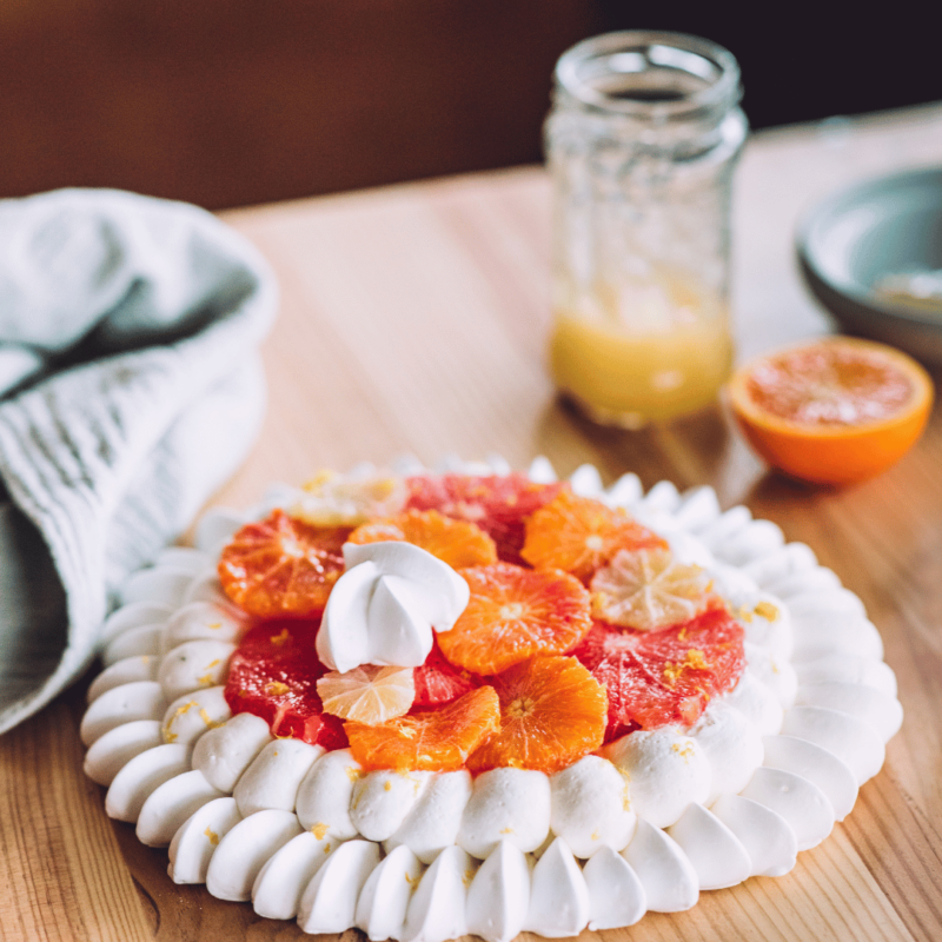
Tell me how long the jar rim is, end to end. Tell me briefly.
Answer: Taking its longest dimension, the jar rim measures about 6.9 cm.
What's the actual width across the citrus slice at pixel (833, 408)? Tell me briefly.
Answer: Edge to edge, the citrus slice at pixel (833, 408) spans 7.2 cm.
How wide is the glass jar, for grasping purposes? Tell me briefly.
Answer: For the glass jar, the width is 6.6 cm.
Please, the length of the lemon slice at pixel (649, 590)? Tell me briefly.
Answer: Measured along its longest side, the lemon slice at pixel (649, 590) is about 3.6 cm.
